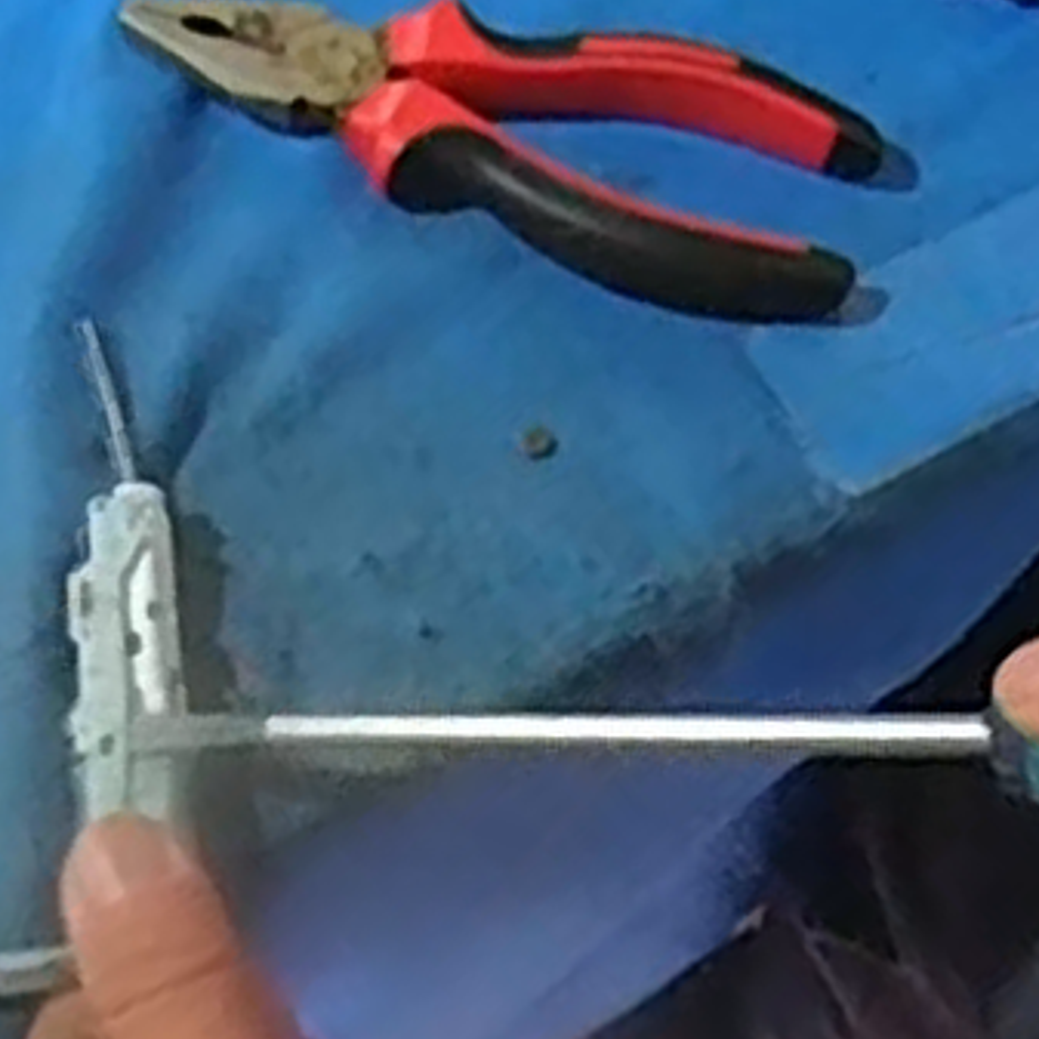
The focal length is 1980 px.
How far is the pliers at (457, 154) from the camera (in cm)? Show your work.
Edges: (170, 62), (833, 252)
Physical size parallel to the image plane ≈ 14.5 cm
Apparent size = √((833 - 170)² + (252 - 62)²) = 690 px
Distance from the camera = focal length · physical size / apparent size = 1980 · 14.5 / 690 = 41.6 cm
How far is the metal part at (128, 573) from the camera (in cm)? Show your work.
Edges: (91, 320), (111, 817)
Physical size parallel to the image plane ≈ 9.0 cm
Apparent size = √((111 - 91)² + (817 - 320)²) = 497 px
Distance from the camera = focal length · physical size / apparent size = 1980 · 9.0 / 497 = 35.9 cm
